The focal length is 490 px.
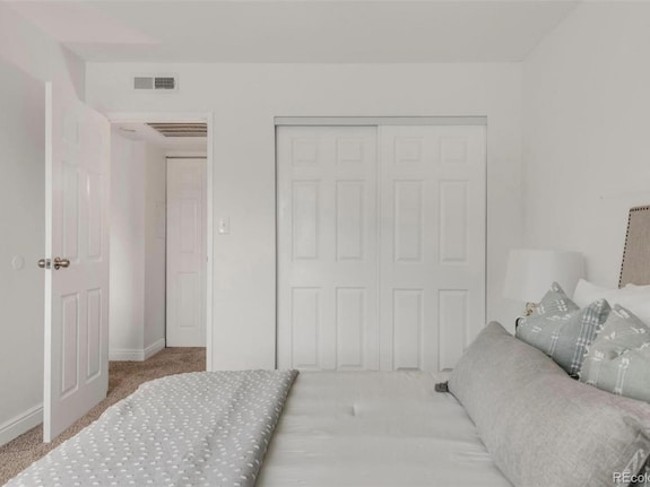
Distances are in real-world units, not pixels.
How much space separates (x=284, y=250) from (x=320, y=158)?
2.42 feet

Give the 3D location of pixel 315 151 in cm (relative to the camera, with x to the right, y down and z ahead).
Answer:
(-7, -69, 366)

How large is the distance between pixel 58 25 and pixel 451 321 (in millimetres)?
3263

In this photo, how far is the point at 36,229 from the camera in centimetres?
301

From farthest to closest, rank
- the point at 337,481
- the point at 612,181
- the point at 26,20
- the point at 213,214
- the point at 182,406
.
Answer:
the point at 213,214
the point at 26,20
the point at 612,181
the point at 182,406
the point at 337,481

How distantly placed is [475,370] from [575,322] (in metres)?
0.34

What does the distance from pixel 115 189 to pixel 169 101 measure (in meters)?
1.56

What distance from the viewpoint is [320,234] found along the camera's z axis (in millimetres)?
3660

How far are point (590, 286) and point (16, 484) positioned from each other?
6.61ft

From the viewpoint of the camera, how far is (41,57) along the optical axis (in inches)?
121

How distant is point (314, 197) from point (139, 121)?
1.41m

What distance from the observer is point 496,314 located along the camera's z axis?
3.57m

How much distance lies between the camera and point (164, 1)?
8.79 ft

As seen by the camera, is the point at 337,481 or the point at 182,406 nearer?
the point at 337,481

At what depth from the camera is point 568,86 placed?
284 centimetres

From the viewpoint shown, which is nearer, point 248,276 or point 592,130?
point 592,130

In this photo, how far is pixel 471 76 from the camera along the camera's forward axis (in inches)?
141

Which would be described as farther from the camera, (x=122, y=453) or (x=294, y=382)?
(x=294, y=382)

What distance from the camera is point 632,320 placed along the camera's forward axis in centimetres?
128

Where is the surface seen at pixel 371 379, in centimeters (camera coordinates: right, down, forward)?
(19, 56, 203)

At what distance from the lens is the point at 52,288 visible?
8.86ft

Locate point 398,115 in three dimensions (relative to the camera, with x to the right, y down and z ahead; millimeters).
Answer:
(539, -938, 3585)

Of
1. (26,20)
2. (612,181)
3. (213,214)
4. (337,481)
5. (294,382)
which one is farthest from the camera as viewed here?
(213,214)
